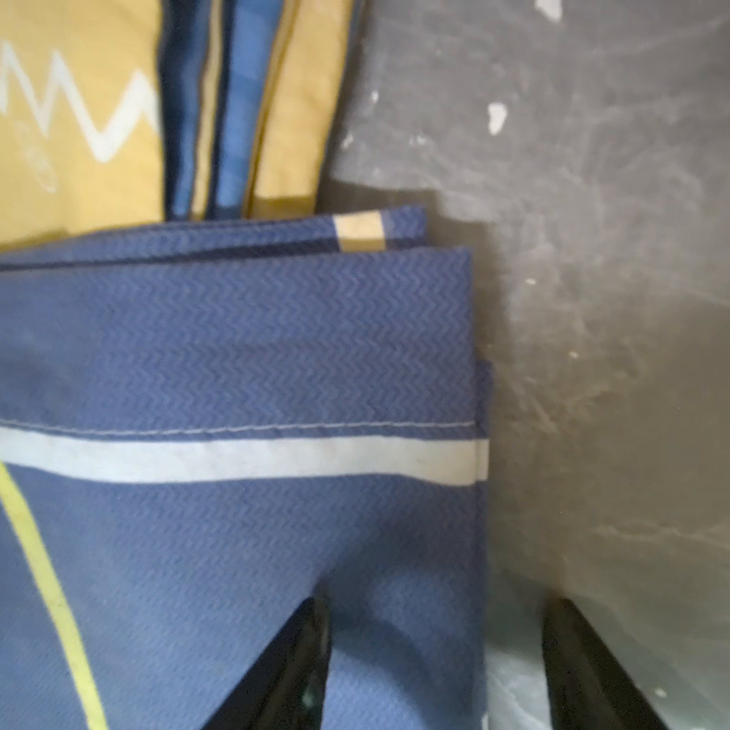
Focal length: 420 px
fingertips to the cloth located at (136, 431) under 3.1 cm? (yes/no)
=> no
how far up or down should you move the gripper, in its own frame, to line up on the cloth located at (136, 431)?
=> up by 4.0 cm
